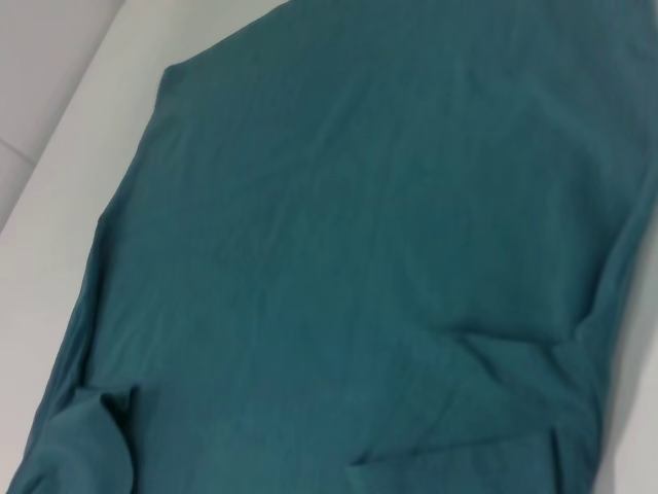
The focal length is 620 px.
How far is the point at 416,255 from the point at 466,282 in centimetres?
4.0

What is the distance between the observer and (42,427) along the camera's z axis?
1.614ft

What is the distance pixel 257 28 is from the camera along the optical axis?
0.671 meters

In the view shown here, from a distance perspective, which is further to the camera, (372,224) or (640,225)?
(372,224)

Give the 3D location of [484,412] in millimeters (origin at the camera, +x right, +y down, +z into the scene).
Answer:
(65, 71, 273)

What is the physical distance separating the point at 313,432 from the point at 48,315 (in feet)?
1.342

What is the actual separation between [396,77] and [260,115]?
0.500 ft

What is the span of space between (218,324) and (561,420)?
253mm

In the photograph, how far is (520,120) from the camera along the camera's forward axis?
0.355m

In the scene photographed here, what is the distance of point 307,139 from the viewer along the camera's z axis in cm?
48.9

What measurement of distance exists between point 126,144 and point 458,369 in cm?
57.2

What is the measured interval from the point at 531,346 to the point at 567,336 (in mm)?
16

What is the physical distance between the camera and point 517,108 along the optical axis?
363mm

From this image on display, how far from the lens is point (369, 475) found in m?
0.292

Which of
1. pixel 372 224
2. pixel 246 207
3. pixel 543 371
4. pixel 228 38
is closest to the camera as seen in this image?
pixel 543 371

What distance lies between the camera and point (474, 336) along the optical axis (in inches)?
11.67

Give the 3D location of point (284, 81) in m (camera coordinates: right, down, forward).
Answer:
(-0.046, -0.152, 0.566)

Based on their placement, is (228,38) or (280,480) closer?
(280,480)

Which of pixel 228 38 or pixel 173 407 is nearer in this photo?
pixel 173 407

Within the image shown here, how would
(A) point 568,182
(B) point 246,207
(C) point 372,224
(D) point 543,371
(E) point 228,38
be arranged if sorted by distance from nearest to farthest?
(D) point 543,371 → (A) point 568,182 → (C) point 372,224 → (B) point 246,207 → (E) point 228,38

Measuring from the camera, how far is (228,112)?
60.6 cm

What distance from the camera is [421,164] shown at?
38.9cm

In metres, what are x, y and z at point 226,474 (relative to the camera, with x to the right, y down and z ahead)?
(-0.061, 0.127, 0.353)
